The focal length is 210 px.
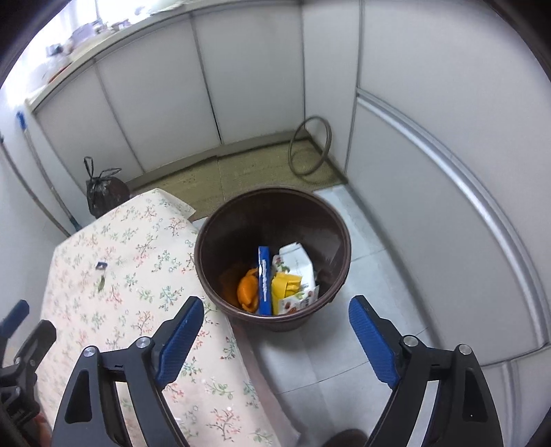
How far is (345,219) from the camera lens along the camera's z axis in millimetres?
693

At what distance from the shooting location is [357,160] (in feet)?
1.94

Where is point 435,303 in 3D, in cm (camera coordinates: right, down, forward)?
(38.5, 15.1, 39.3)

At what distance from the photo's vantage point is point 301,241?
1.612 feet

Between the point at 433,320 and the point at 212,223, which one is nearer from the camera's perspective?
the point at 212,223

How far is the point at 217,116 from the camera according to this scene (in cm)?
74.2

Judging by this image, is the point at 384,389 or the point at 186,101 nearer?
the point at 384,389

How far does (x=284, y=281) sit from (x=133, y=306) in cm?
30.8

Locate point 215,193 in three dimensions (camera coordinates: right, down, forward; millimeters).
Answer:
(-247, -195, 810)

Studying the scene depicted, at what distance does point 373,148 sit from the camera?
1.601 feet

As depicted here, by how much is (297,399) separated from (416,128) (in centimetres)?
66.4

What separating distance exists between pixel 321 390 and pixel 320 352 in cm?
10.3

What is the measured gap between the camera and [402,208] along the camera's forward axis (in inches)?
17.96

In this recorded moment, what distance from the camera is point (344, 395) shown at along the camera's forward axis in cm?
40.8

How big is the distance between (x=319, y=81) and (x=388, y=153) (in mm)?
422

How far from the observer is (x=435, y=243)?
14.36 inches

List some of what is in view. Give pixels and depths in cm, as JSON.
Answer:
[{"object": "tiled floor", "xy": [344, 344], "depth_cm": 48.2}]
